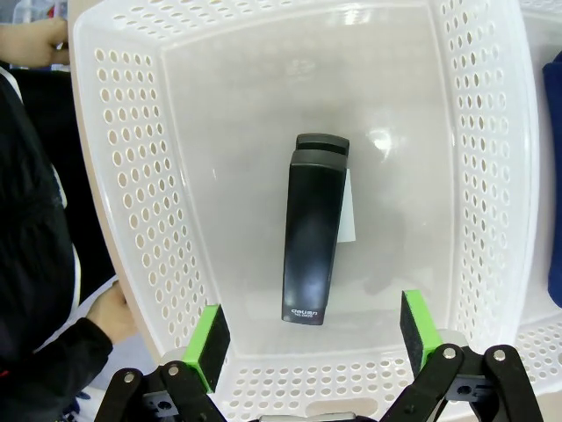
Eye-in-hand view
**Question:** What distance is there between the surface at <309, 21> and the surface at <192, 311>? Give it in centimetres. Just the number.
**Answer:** 20.8

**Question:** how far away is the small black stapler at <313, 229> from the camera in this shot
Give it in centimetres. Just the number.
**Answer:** 16.7

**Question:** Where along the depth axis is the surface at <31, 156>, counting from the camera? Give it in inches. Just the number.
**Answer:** 9.9

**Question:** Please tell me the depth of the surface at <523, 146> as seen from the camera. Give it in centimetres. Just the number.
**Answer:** 11.2

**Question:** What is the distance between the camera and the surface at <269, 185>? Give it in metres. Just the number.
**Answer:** 0.211

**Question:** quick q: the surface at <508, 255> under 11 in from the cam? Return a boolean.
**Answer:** True

